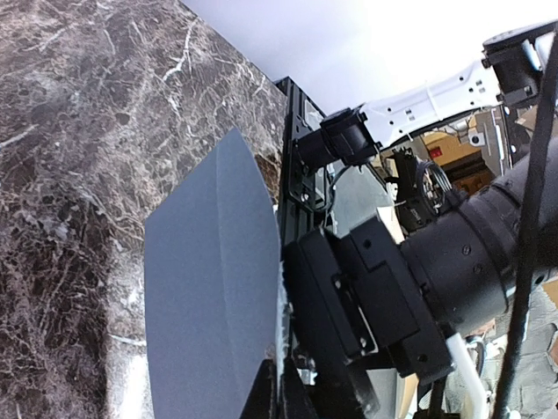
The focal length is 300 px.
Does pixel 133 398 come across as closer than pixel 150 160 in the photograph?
Yes

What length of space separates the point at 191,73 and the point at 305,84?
0.341 metres

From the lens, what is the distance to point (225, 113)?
40.3 cm

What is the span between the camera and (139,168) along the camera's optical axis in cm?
27.0

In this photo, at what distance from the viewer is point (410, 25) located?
0.496 metres

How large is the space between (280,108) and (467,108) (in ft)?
1.079

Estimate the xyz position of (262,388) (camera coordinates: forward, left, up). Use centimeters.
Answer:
(7.1, 0.4, -4.8)

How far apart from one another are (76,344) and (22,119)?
18.9 centimetres

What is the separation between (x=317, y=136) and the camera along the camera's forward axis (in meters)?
0.475

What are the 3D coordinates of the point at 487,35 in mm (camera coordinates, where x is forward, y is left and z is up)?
(486, -469, 387)

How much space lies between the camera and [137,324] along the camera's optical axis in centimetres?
22.0

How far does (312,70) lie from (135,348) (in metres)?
0.611

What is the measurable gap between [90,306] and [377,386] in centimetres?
52.0

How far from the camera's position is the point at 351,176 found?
688 mm

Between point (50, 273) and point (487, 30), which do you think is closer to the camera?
point (50, 273)

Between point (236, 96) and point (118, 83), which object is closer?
point (118, 83)

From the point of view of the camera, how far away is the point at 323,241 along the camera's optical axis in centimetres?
10.7

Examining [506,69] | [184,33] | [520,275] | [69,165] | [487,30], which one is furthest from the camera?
[487,30]

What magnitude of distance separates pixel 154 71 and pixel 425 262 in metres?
0.352

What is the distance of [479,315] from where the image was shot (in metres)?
0.104

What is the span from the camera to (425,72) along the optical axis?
60.2 cm

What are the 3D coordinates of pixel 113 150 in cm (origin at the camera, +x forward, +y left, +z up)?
(25.2, 15.6, 5.6)

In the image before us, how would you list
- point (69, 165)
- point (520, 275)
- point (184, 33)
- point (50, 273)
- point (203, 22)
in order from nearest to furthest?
1. point (520, 275)
2. point (50, 273)
3. point (69, 165)
4. point (184, 33)
5. point (203, 22)
